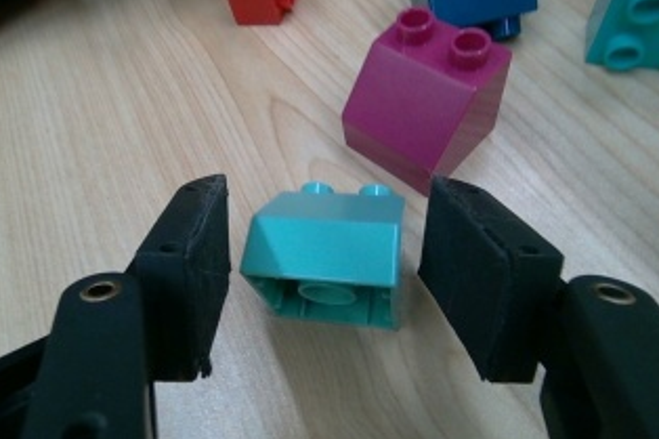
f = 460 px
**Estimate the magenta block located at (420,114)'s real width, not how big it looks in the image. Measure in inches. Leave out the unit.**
1.5

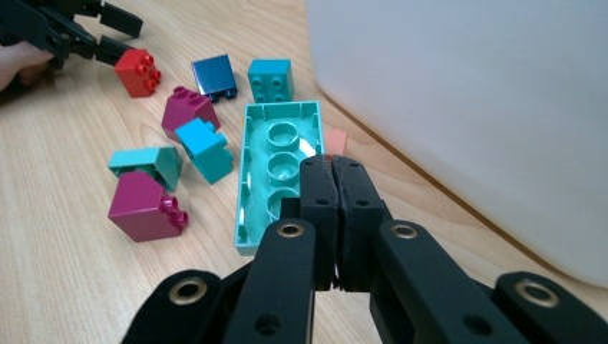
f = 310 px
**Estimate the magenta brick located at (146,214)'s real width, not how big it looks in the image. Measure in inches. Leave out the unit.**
1.7

